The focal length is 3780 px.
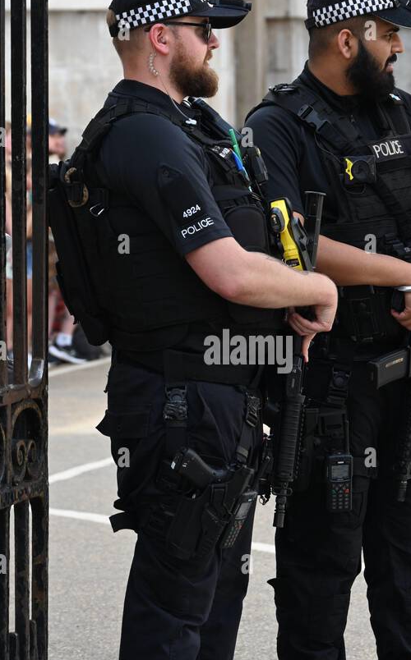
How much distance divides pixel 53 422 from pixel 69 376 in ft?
16.0

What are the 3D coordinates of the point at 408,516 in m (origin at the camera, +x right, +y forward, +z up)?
(0.54, 10.01, -0.50)

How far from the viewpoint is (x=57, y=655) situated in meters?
13.1

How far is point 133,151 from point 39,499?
2.97 feet

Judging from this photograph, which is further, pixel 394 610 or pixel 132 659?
pixel 394 610

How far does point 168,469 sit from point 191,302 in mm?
374

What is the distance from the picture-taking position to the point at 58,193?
27.9ft

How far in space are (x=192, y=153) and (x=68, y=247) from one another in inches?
16.1

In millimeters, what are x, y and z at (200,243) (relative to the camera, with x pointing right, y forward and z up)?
(-11, 8067, 185)

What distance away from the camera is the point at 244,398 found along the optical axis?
8.55 metres

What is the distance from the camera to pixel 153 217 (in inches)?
322

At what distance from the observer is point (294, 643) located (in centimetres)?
985

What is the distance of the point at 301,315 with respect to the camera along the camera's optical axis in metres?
8.77

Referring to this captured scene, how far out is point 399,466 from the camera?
985cm

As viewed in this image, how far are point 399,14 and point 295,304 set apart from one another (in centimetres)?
148

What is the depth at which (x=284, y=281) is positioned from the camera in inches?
329

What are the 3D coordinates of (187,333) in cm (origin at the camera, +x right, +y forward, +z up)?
(-4, 838, -1)

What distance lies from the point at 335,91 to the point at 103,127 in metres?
1.59

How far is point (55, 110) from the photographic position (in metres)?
35.0

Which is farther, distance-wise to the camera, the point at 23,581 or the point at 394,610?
the point at 394,610
